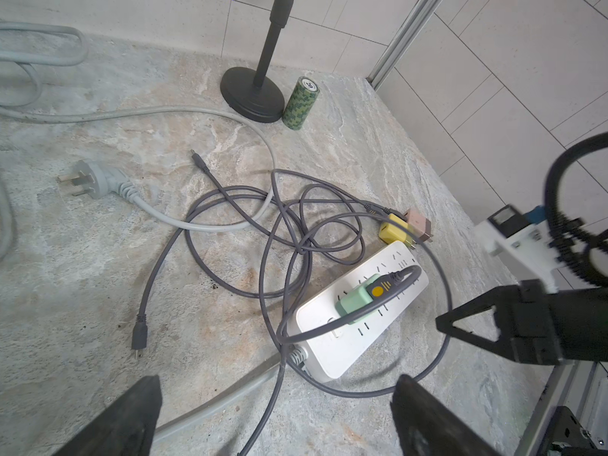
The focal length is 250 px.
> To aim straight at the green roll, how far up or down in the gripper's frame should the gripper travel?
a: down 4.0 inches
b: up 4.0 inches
b: up 4.0 inches
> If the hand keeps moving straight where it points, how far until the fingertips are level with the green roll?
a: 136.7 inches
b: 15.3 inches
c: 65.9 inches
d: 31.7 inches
b: 15.3 inches
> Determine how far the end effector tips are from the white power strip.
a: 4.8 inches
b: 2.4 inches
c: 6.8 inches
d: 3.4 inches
c: 6.8 inches
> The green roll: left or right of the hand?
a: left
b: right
b: right
